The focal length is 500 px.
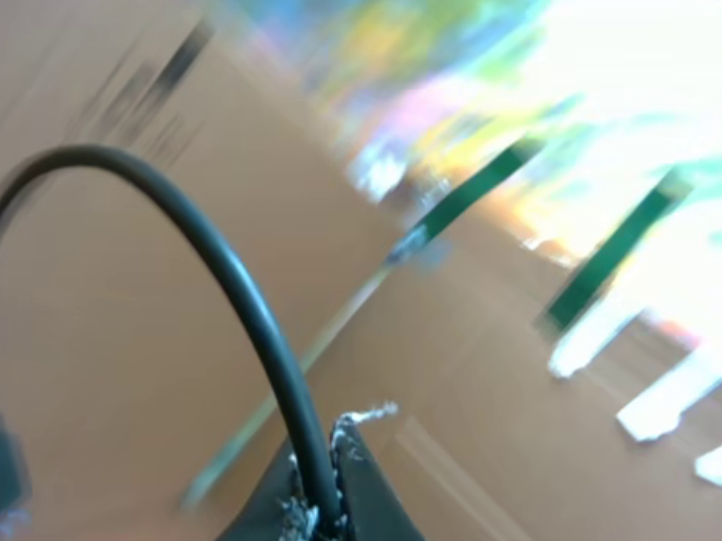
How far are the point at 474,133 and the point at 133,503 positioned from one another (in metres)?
0.96

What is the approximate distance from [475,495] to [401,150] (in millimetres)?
680

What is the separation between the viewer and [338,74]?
3.830ft

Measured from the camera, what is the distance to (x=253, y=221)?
0.64 meters

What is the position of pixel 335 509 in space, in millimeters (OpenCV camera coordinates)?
(-4, 34, 70)

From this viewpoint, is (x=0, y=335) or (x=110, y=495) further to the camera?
(x=110, y=495)

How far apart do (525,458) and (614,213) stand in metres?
0.45

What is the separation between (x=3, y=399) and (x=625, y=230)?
3.103 ft

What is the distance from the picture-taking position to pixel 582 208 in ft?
3.02

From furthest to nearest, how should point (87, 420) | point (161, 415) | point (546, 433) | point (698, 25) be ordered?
point (698, 25)
point (546, 433)
point (161, 415)
point (87, 420)

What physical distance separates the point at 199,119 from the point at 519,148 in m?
0.68

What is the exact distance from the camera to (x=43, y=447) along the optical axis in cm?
61.8

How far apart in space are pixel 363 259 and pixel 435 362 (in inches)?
9.32

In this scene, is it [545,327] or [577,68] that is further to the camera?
[577,68]

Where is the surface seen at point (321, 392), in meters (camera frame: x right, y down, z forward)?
(-0.081, 0.247, 1.016)

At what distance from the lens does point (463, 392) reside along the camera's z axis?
3.019 feet

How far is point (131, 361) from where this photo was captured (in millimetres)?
641

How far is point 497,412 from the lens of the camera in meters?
0.89

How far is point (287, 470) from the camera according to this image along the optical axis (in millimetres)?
71

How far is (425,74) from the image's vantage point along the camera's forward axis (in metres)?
1.08

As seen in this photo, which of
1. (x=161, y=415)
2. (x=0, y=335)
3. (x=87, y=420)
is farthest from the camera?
(x=161, y=415)

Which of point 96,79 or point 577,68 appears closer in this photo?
point 96,79

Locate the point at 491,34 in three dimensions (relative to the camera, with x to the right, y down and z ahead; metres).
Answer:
(0.269, -0.490, 1.052)
